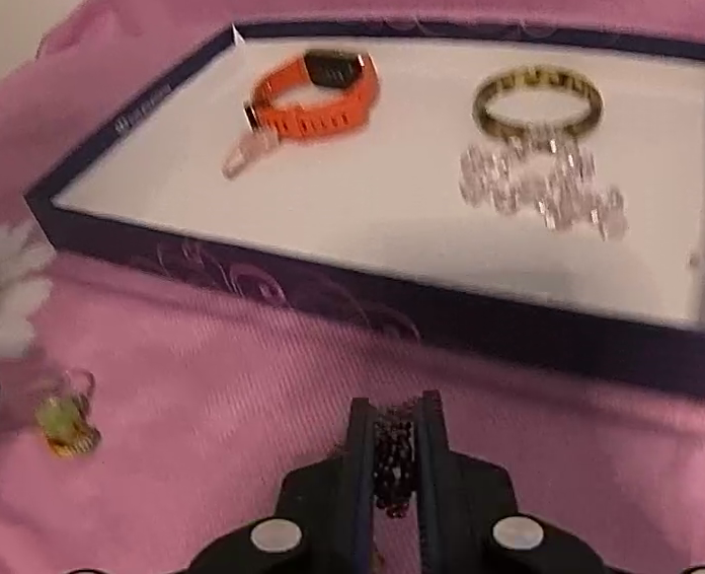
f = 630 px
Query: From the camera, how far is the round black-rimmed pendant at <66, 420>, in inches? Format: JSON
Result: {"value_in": 7.9}
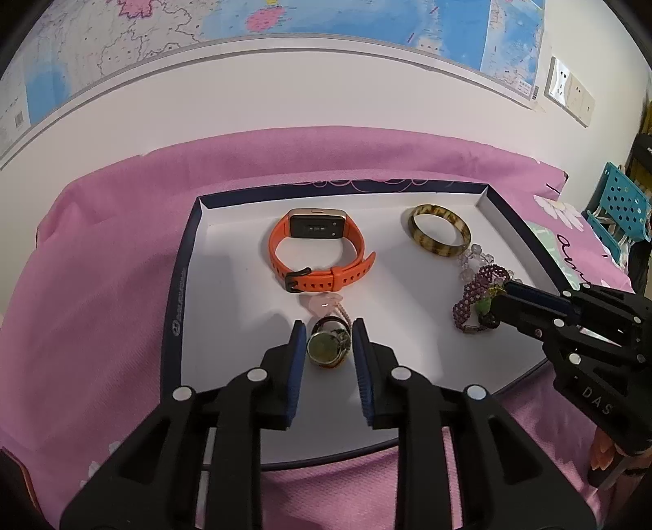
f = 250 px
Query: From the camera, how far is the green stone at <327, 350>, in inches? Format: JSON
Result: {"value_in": 5.0}
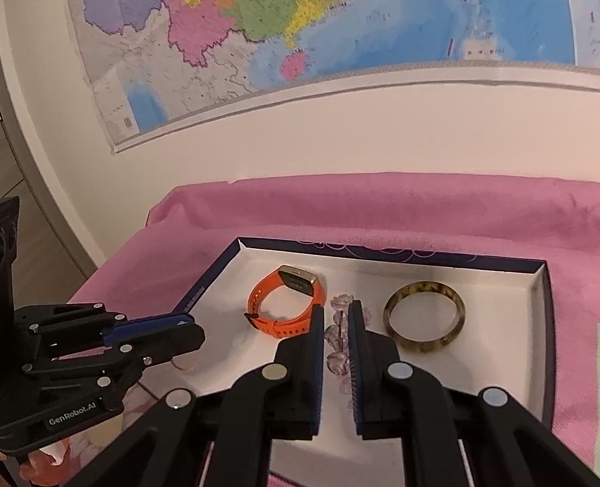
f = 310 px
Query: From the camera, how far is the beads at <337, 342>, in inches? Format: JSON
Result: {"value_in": 5.8}
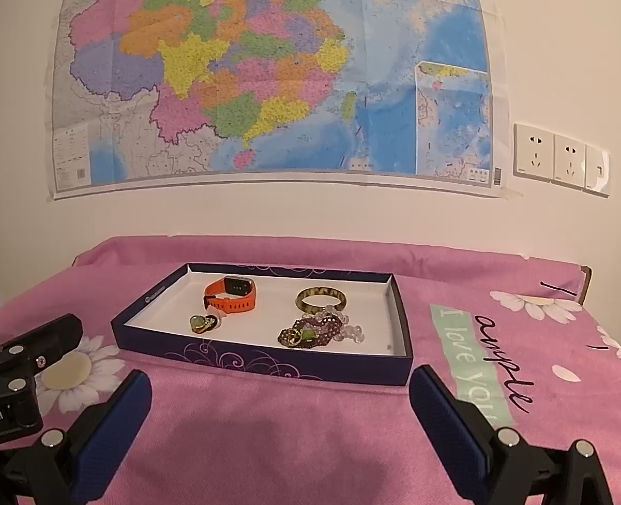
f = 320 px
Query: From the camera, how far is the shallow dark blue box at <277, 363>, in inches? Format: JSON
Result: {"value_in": 10.1}
